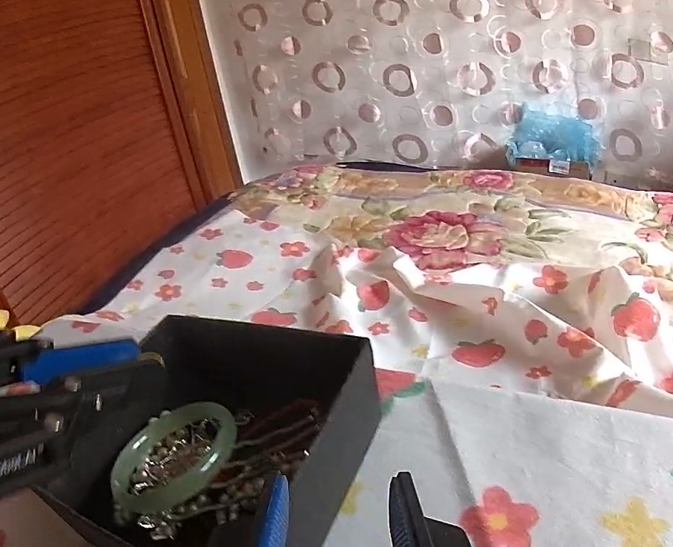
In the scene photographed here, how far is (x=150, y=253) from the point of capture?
102.7cm

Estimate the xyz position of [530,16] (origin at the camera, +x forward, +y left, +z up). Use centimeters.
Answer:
(150.4, -74.0, 106.5)

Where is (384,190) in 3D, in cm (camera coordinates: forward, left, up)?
(127.1, -13.2, 23.5)

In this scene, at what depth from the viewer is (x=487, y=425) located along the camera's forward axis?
21.6cm

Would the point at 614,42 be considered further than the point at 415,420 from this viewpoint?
Yes

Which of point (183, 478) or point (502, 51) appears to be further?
point (502, 51)

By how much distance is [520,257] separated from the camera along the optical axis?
88.2 centimetres

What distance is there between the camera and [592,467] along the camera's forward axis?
0.588 feet

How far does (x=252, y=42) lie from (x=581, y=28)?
1429 mm

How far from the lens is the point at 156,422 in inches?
8.78

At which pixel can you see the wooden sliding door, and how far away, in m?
(6, 94), 0.722 m

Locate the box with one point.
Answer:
[341,378]

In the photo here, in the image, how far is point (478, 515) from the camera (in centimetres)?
17.3

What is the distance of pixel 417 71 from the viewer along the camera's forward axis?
5.913 ft

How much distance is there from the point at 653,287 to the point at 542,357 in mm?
247

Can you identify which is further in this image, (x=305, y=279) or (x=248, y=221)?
(x=248, y=221)

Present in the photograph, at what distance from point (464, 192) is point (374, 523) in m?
1.102

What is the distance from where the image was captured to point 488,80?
171.3 cm

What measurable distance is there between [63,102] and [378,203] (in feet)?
2.735
